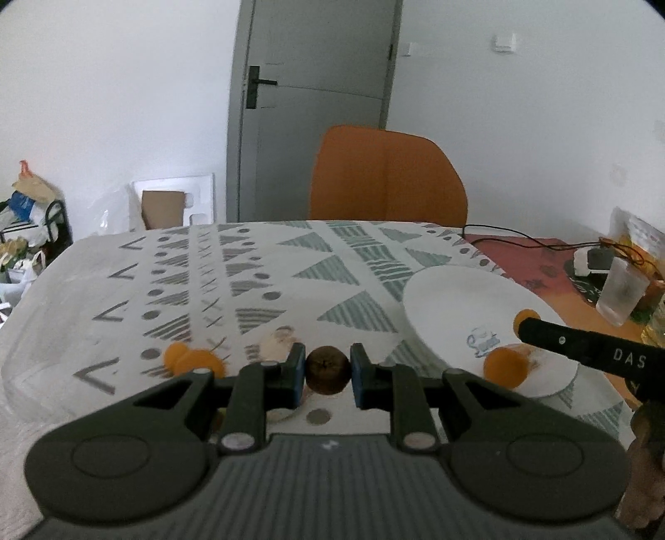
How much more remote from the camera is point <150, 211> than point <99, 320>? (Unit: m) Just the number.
1.16
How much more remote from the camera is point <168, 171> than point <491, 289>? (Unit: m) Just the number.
1.05
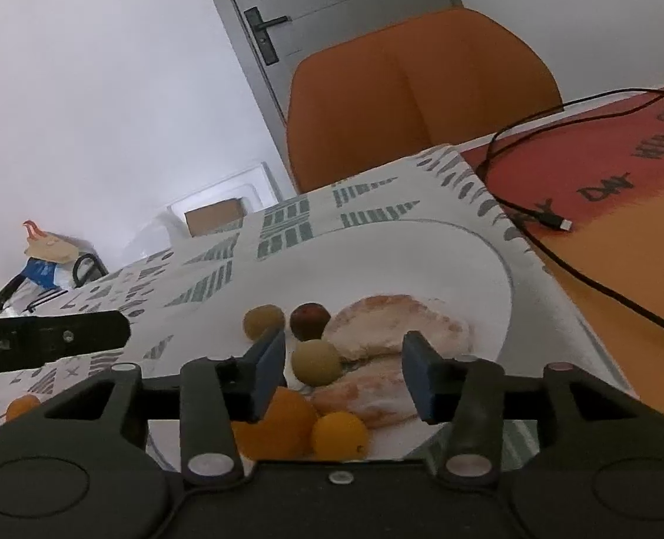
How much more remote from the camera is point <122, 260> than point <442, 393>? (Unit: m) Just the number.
1.80
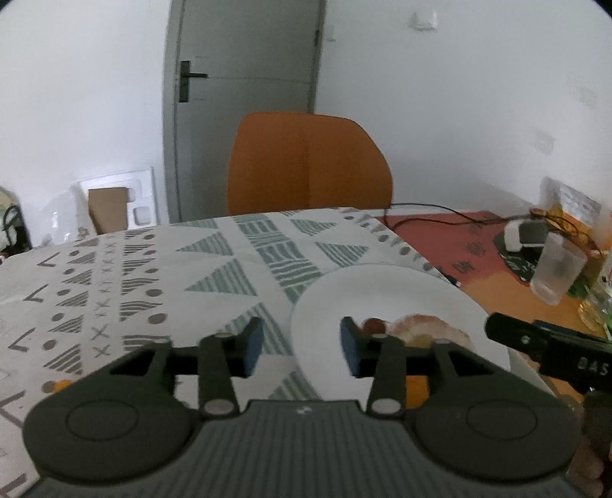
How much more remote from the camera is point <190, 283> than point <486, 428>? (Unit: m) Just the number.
0.26
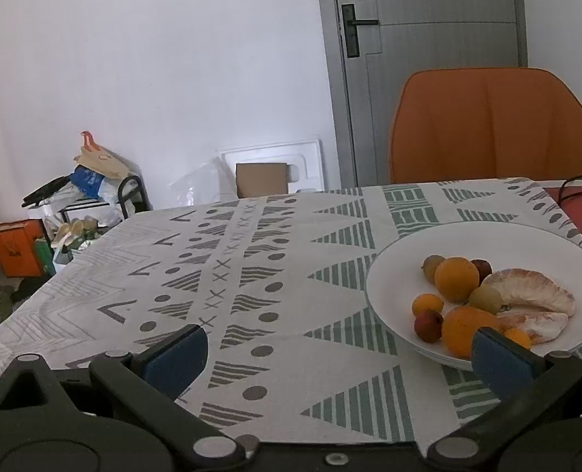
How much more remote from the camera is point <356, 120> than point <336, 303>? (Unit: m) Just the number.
1.35
